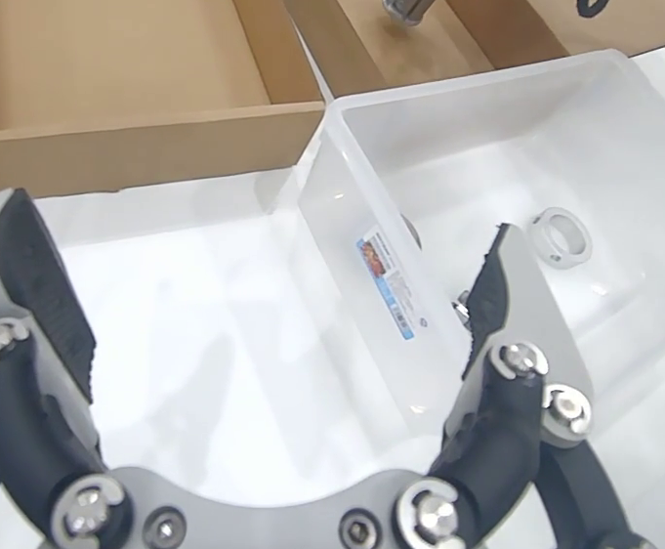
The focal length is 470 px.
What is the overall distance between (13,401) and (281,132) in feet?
0.812

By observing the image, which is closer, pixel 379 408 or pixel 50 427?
pixel 50 427

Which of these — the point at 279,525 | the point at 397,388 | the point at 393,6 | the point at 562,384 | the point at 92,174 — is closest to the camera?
the point at 279,525

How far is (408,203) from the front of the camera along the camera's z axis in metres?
0.380

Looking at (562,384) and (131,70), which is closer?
(562,384)

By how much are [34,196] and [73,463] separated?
0.794ft

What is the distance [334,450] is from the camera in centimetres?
28.5

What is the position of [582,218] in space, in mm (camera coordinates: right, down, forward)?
(214, -50, 441)

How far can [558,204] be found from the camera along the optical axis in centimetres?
43.9

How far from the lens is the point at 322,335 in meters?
0.308

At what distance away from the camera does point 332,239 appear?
311 millimetres

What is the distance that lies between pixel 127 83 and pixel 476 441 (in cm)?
32.5

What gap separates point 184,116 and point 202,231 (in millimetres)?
80

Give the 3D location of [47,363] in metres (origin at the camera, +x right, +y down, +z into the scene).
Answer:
(-0.052, 0.017, 0.080)

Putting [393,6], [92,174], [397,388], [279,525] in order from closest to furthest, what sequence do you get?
[279,525] < [92,174] < [397,388] < [393,6]

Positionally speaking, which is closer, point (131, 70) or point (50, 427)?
point (50, 427)

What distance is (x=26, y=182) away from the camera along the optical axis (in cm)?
23.8

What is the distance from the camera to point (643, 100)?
0.383 metres

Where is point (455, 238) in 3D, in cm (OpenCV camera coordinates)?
(9.4, -2.9, 38.5)

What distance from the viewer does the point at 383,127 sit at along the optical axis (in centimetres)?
30.5

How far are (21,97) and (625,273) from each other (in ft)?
1.606

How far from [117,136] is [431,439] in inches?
10.16

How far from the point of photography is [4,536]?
19.9 cm
